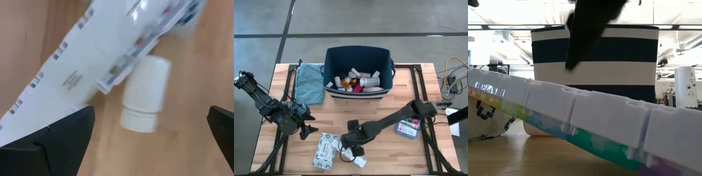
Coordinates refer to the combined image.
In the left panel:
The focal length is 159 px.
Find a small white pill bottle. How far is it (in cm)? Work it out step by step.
Pixel: (146, 99)
Edge pixels: (135, 130), (152, 56)
Apparent size = √((152 - 135)² + (130 - 56)²) = 76 px
Actual size ≈ 8.2 cm
Distance from the camera = focal length · actual size / apparent size = 159 · 8.2 / 76 = 17.2 cm
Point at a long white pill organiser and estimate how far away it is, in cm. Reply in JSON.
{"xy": [98, 58], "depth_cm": 14.2}
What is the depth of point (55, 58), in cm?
14.0
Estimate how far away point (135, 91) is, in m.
0.163
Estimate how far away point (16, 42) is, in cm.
18.8
